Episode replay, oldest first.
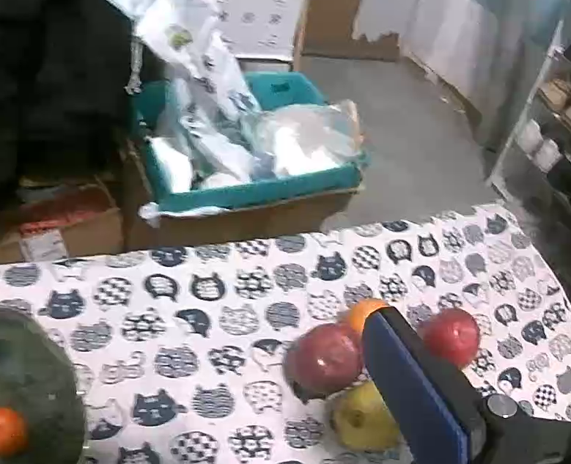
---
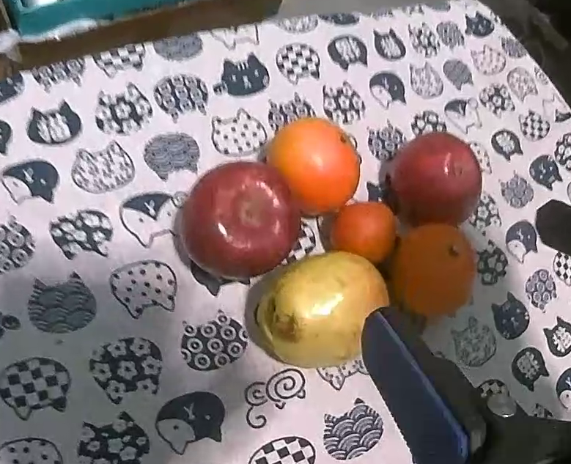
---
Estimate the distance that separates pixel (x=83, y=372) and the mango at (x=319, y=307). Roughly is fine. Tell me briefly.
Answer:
roughly 13cm
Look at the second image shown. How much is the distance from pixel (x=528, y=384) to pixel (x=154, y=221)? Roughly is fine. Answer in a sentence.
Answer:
It's about 30cm.
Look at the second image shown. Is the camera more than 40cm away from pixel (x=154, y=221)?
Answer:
No
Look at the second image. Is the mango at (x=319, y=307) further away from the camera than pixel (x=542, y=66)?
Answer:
No
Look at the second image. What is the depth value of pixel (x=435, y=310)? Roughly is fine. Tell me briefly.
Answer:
Approximately 28cm.
